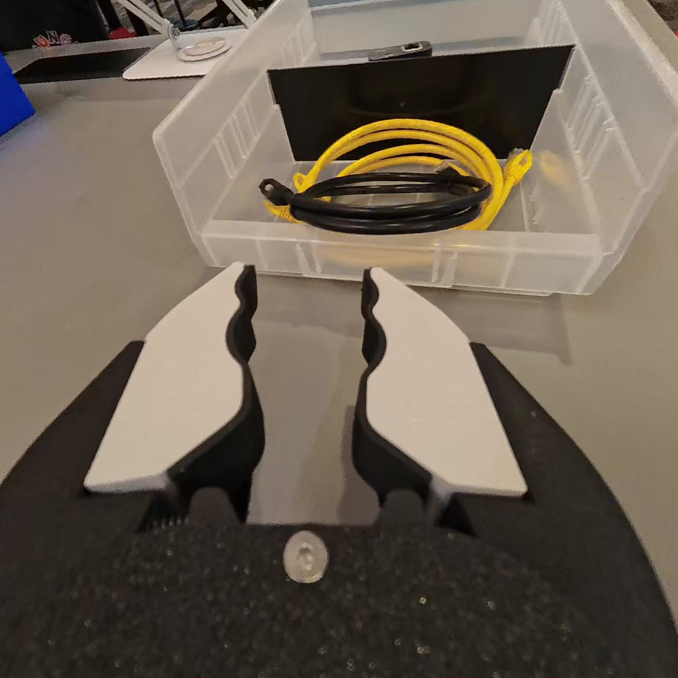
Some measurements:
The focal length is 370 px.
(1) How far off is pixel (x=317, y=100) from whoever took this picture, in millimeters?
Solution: 260 millimeters from the camera.
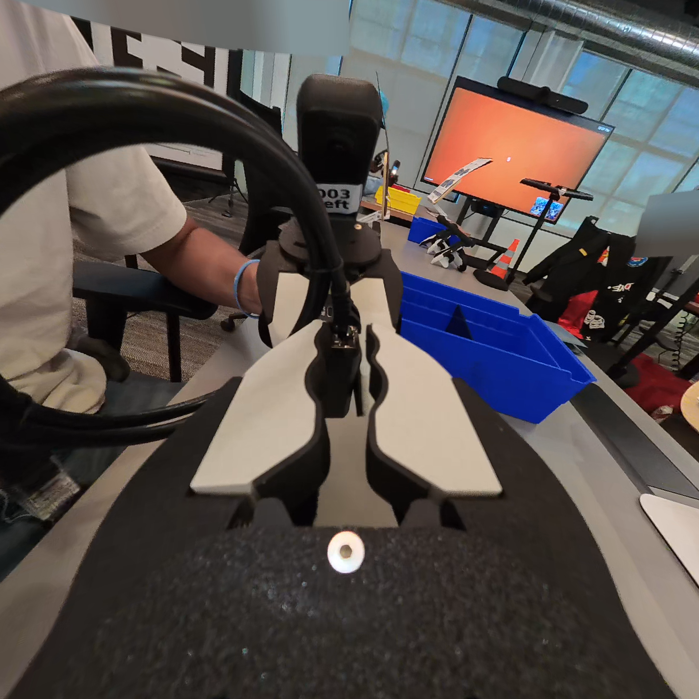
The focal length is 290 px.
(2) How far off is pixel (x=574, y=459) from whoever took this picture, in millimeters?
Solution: 399 millimeters from the camera.
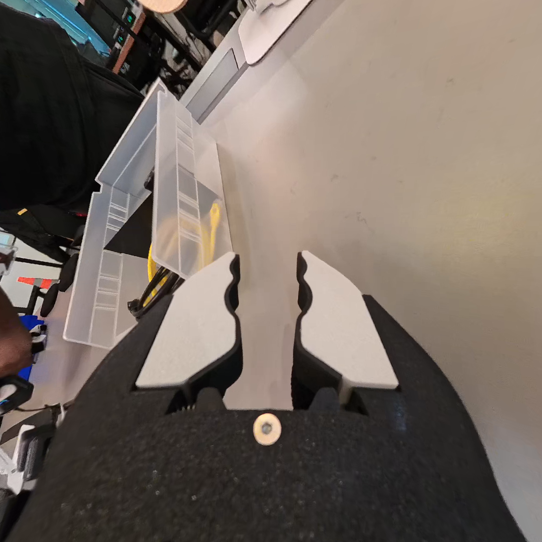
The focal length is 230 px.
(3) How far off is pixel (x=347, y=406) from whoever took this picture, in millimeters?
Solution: 66 millimeters from the camera.
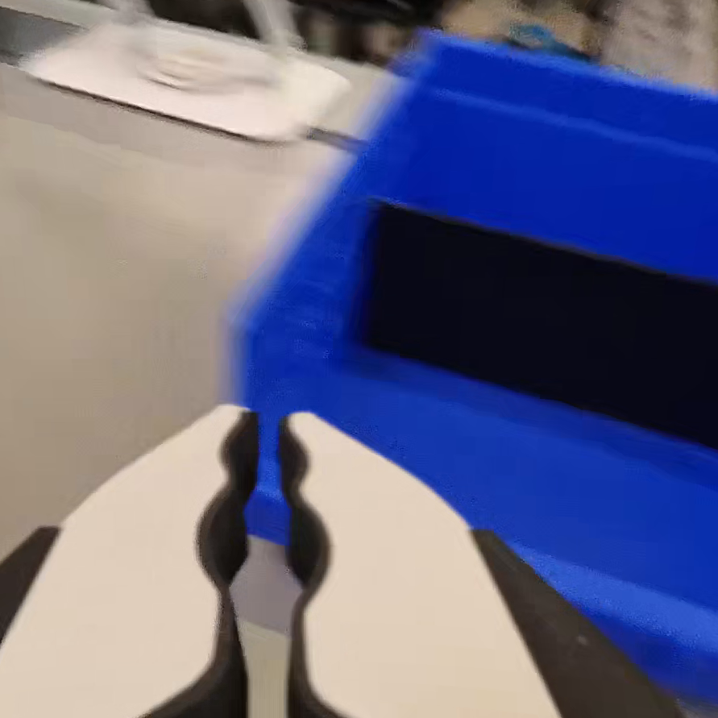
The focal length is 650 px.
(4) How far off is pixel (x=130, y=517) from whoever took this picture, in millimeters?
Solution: 89 millimeters from the camera.
